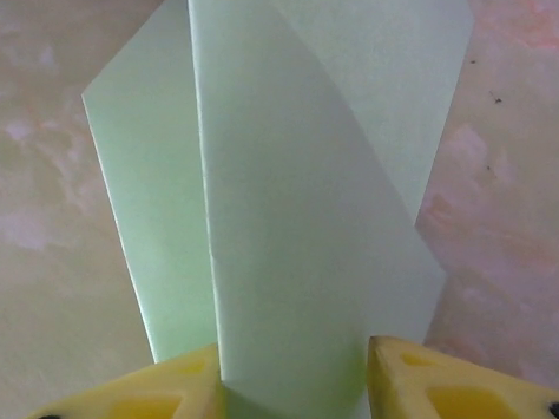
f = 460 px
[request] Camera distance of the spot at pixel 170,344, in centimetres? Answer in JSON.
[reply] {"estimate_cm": 11.1}
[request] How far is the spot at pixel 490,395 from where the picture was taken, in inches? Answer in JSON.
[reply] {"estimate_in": 2.8}
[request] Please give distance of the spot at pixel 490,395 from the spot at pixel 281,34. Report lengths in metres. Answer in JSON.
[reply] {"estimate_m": 0.075}
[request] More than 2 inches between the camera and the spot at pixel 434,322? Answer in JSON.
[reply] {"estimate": true}
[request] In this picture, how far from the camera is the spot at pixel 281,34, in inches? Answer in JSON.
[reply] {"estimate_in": 3.7}
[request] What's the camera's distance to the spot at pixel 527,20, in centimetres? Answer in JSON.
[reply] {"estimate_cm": 17.2}
